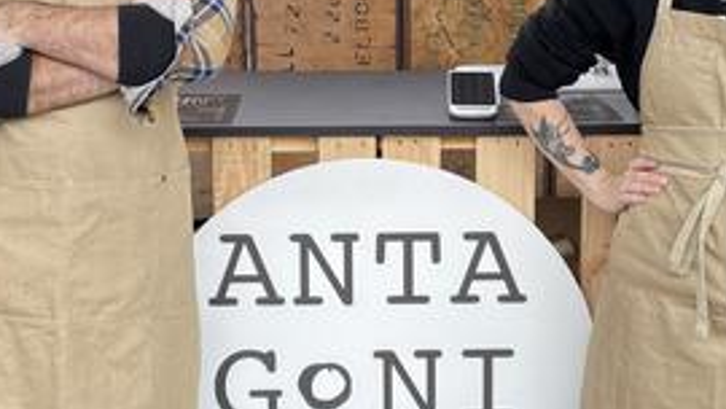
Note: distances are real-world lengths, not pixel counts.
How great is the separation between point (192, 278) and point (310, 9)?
7.22 ft

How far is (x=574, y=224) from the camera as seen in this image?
12.4 ft

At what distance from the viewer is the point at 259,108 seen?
2.50m

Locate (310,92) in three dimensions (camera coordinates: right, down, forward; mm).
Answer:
(-101, -215, 2656)

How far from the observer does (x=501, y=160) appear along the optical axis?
2381 millimetres

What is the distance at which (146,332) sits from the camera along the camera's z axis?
207cm

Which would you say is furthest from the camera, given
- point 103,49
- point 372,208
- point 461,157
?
point 461,157

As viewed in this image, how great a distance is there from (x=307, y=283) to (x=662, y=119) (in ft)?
2.29

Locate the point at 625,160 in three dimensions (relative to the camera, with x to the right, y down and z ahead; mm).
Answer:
(442, -75, 2334)

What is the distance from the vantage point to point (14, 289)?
2017 millimetres

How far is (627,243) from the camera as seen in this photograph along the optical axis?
6.98ft

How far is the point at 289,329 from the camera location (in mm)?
2422

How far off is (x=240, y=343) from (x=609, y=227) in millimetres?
669

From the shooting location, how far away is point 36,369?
205 centimetres

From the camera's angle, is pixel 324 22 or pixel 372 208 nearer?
pixel 372 208

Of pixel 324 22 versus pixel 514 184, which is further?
pixel 324 22

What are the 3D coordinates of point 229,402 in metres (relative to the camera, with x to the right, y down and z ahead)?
(-0.23, 0.34, 2.45)

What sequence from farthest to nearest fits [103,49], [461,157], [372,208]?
[461,157], [372,208], [103,49]

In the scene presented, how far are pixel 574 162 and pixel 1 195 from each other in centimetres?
87

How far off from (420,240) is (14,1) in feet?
2.70

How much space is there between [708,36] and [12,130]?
1.01 metres

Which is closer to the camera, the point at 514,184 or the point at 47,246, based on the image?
the point at 47,246

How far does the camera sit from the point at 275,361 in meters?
2.43
